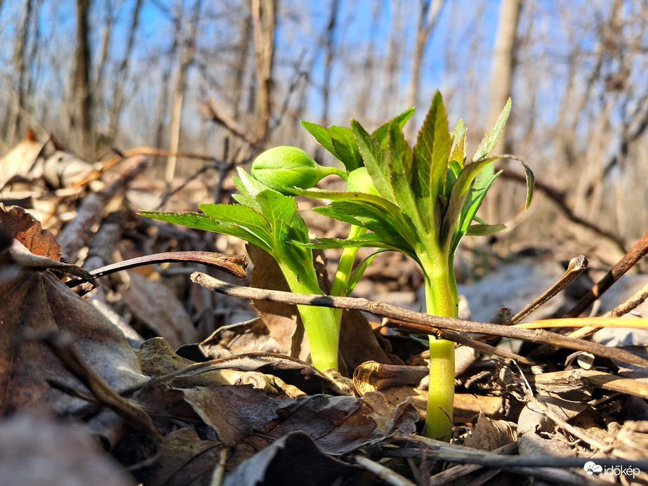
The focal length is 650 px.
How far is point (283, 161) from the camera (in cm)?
20.8
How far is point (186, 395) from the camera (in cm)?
17.7
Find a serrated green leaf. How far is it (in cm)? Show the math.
Location: (432, 161)
Edge pixels: (425, 227), (437, 91)
Apparent span = sqrt((437 - 425)**2 + (227 - 91)**2) = 137 px
True span ~ 3.8 cm
Distance from the camera = focal length * true span / apparent span = 650 * 3.8 / 137 = 18.0 cm
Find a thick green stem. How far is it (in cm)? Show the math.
Location: (440, 347)
Edge pixels: (440, 255), (440, 439)
Apparent span = 439 - 255 = 184 px
True span ~ 5.5 cm
Distance from the camera = focal length * true span / apparent span = 650 * 5.5 / 184 = 19.4 cm
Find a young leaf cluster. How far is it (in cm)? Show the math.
Location: (412, 186)
Edge pixels: (298, 192), (526, 167)
Apparent span = sqrt((526 - 298)**2 + (192 - 167)**2) = 229 px
True span ~ 6.7 cm
Distance from the camera = focal length * true span / apparent span = 650 * 6.7 / 229 = 19.0 cm
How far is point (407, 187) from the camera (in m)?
0.185
